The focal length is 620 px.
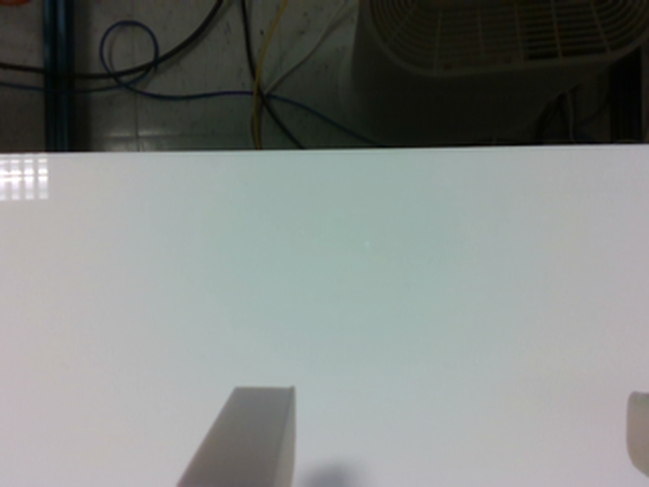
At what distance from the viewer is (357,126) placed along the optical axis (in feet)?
4.06

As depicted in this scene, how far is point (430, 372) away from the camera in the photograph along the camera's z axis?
12.60 inches

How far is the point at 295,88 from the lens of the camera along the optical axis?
1.27 metres

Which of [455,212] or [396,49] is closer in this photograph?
[455,212]

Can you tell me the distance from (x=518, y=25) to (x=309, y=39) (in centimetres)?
54.3

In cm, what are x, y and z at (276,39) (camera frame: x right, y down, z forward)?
(-10.0, -41.1, 126.9)

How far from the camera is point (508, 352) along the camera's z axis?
320mm

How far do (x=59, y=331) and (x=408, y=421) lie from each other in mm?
184

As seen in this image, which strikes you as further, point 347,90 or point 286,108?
point 286,108

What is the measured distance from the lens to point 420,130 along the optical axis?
3.679ft

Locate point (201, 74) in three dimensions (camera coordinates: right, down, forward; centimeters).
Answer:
(-25.3, -34.2, 127.2)

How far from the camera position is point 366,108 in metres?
1.08

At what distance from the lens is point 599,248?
320mm

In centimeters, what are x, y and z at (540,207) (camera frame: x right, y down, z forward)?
(11.0, -1.7, 32.0)

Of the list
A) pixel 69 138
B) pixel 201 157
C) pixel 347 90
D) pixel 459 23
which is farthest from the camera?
pixel 69 138

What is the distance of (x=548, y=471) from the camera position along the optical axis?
32.1cm

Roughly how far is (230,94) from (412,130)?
1.302 ft

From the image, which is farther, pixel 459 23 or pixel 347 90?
pixel 347 90

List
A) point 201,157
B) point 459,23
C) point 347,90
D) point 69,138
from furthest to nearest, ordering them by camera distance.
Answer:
point 69,138 → point 347,90 → point 459,23 → point 201,157

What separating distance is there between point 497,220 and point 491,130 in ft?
2.96

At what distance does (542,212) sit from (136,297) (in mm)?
212

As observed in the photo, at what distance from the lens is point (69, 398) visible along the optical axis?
31.9cm

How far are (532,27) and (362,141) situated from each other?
49.6 cm
